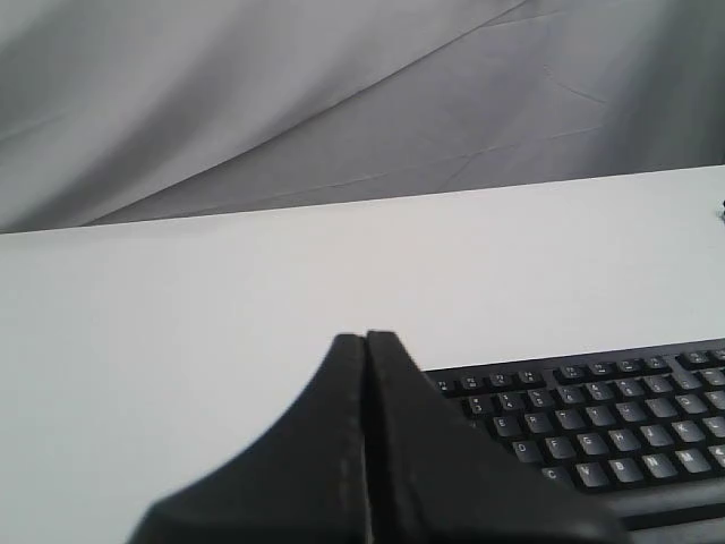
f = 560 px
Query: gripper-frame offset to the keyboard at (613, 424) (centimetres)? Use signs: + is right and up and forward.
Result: [14.6, -14.0, 17.0]
